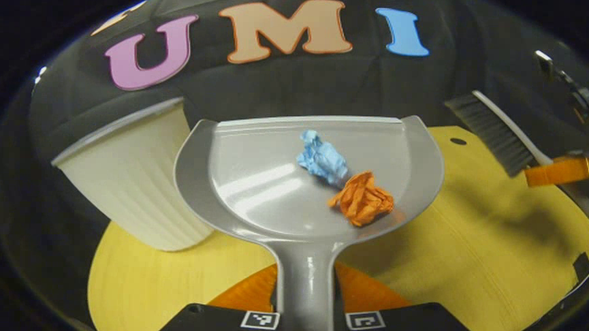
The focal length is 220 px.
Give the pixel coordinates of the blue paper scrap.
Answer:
(321,160)

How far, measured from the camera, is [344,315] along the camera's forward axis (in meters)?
0.06

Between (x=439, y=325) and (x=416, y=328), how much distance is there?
0.01m

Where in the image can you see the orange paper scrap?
[362,197]

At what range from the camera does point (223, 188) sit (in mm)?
164

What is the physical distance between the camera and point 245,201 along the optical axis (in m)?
0.16

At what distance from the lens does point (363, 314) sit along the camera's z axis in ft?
0.21

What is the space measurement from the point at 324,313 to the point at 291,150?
13.5 cm

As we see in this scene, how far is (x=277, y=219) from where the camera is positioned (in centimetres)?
15.0

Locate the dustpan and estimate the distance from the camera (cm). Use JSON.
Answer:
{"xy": [259, 178], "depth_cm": 16.6}

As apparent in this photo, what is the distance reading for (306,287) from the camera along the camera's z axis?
9.7 cm

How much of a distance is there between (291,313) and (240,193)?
0.10 meters

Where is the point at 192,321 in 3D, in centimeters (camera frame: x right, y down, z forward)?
(-4.4, 6.9, 5.7)

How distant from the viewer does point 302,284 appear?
0.10 m

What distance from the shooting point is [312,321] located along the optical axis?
81 millimetres

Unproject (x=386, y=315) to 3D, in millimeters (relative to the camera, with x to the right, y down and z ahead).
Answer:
(36, 67, 60)

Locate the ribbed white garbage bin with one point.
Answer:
(137, 178)
